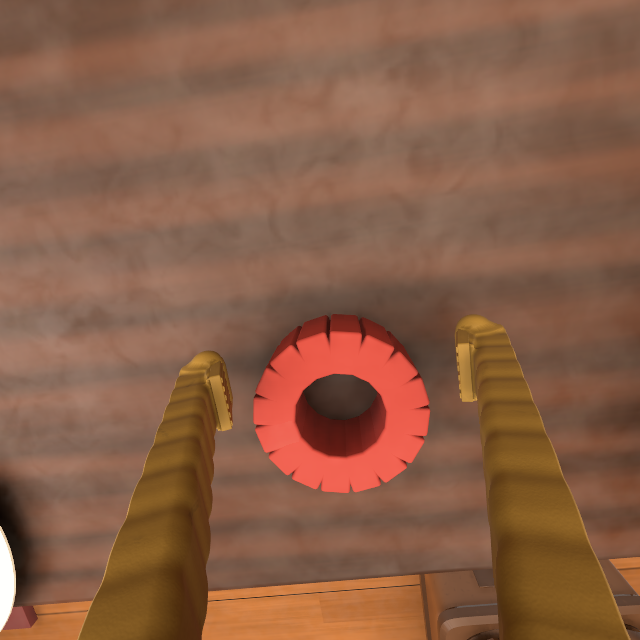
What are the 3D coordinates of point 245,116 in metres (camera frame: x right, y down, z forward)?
(-0.048, -0.132, 0.235)

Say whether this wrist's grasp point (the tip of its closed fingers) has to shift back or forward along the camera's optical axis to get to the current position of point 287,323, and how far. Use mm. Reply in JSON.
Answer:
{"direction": "forward", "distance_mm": 34}

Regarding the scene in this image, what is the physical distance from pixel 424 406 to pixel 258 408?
0.338ft

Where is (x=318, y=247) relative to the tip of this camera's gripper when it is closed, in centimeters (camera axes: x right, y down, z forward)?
(-1.4, -7.8, 2.1)

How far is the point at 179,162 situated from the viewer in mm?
244

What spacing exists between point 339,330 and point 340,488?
10.6cm

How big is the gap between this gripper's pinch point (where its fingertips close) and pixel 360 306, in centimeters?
5.0

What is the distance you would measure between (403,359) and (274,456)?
0.340 ft

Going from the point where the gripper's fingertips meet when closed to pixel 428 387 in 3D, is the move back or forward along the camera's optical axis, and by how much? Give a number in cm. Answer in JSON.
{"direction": "forward", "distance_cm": 4.0}

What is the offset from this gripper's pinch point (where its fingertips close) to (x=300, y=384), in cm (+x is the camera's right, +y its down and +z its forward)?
(-2.4, 1.2, -0.9)

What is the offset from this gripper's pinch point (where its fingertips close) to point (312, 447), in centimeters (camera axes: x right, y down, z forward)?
(-1.7, 5.5, 0.2)

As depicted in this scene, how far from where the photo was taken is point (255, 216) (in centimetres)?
25.0

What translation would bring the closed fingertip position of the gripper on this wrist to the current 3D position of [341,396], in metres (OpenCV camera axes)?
(0.004, 0.031, 0.045)

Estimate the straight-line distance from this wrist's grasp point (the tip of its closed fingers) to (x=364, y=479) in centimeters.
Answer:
7.8

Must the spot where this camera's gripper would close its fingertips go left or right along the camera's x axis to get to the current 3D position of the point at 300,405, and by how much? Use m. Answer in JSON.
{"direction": "left", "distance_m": 0.026}

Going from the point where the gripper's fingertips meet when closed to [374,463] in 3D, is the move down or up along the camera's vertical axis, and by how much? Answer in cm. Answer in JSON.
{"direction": "down", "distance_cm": 6.4}

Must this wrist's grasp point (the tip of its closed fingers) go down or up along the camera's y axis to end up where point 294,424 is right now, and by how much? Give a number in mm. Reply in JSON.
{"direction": "down", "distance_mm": 39}

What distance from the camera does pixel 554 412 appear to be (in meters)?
0.272

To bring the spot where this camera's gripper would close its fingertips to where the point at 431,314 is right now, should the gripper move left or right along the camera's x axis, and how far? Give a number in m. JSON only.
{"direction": "right", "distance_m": 0.067}

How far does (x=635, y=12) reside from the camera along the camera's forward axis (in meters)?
0.213
